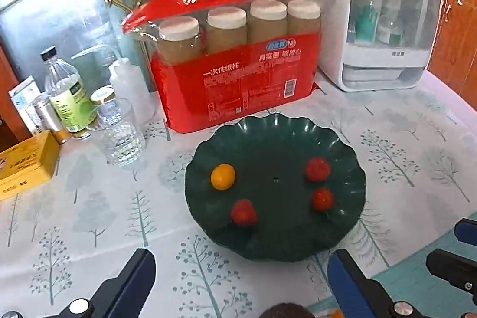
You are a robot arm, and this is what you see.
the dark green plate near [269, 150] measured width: 239 mm
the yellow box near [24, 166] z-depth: 379 mm
